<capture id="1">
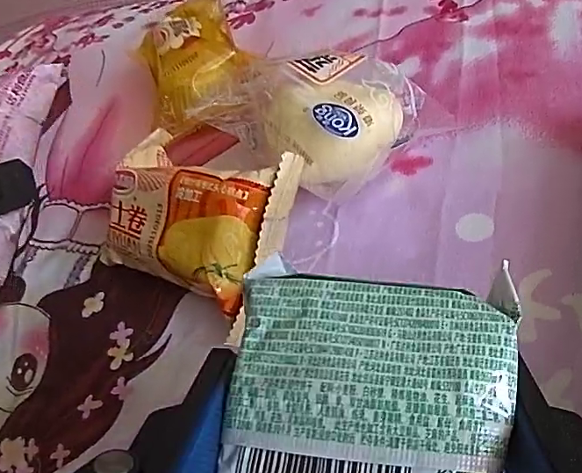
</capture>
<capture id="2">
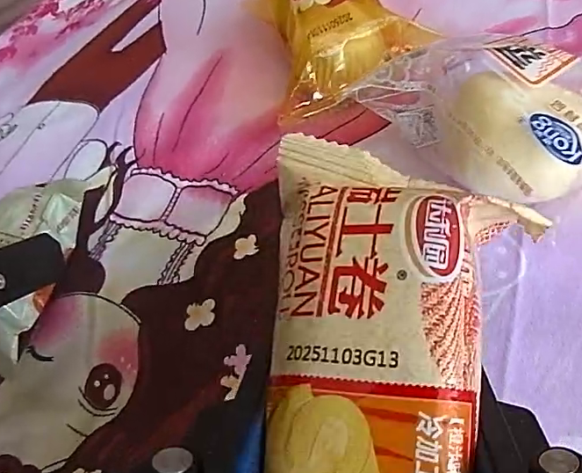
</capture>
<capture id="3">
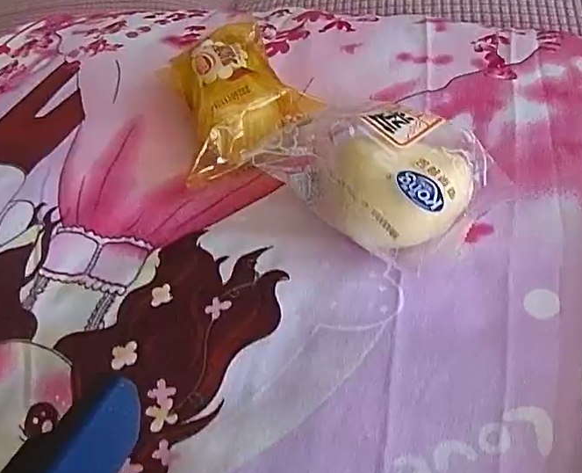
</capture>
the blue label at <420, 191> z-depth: 17.7 centimetres
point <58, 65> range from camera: 37.3 centimetres
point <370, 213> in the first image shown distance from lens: 21.2 centimetres
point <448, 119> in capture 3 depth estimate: 26.0 centimetres
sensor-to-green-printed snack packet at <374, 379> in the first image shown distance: 9.7 centimetres
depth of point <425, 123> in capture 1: 23.2 centimetres
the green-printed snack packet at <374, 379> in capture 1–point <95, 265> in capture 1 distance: 18.6 centimetres
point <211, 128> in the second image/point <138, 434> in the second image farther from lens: point <211, 128> in the second image
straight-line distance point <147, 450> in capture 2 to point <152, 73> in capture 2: 19.5 centimetres
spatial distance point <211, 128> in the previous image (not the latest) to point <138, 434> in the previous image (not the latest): 13.7 centimetres
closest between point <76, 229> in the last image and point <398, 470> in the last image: point <398, 470> in the last image
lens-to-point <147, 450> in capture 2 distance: 17.1 centimetres
